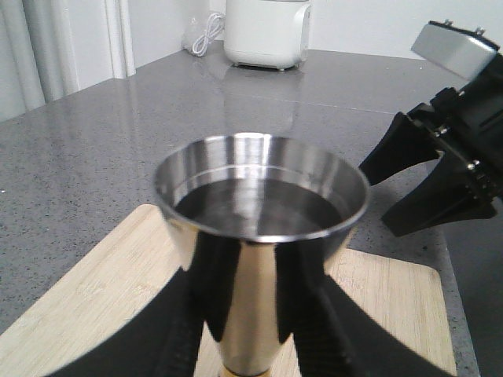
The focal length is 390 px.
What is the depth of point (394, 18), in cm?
117.3
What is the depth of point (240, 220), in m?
0.10
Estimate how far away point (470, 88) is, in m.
0.29
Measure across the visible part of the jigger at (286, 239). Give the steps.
Physical size ≈ 3.8 cm
Endpoints: (186, 274), (361, 214)
Size in the image = √((361 - 186)² + (274 - 214)²) = 185 px
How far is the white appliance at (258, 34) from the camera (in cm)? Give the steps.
Physical size ≈ 20.9 cm
Endpoints: (225, 34), (308, 34)
Size in the image = 308 - 225 = 83 px
Depth = focal length × physical size / size in the image = 390 × 20.9 / 83 = 98.2 cm
